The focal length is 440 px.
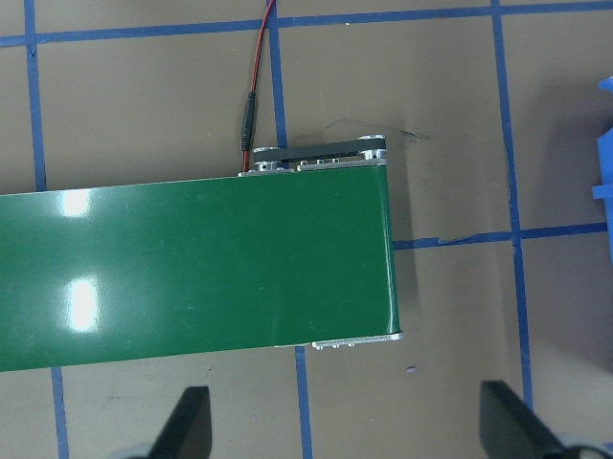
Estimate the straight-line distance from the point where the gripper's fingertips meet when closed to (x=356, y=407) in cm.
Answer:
33.3

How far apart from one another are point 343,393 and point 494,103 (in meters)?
0.347

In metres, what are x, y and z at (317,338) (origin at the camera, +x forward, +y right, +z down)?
(0.391, 0.005, 0.099)

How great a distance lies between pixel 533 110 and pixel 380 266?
25.1 cm

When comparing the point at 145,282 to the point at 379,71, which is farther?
the point at 379,71

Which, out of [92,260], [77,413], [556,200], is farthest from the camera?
[556,200]

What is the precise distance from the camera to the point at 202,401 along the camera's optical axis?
0.443ft

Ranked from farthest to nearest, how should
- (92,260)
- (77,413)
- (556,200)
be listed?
(556,200), (77,413), (92,260)

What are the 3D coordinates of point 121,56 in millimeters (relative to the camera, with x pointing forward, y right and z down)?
(447, -194, -173)

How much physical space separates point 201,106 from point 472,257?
1.065ft

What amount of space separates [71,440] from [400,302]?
36.4cm

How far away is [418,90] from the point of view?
467mm

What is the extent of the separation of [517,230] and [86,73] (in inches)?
18.76

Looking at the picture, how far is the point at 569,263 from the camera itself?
1.568ft

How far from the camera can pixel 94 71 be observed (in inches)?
17.55

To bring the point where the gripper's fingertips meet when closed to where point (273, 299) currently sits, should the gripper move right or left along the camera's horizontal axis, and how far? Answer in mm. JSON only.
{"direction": "left", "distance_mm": 45}

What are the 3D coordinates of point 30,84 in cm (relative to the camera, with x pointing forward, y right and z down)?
(44.2, -28.3, -14.3)

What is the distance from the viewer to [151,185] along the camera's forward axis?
383mm

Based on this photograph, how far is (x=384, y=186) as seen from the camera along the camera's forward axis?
1.305ft

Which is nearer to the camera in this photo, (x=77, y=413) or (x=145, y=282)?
(x=145, y=282)

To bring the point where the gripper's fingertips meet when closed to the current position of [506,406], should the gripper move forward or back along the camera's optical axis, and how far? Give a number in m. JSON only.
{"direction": "back", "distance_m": 0.033}

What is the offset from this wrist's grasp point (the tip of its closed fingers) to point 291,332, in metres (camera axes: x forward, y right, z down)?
(0.230, -0.029, 0.033)

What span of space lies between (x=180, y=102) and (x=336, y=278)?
240mm

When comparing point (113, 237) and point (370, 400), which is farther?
point (370, 400)

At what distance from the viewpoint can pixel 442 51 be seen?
468mm

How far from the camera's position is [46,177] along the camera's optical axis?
44.2 cm

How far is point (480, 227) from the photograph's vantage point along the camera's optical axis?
47.2 centimetres
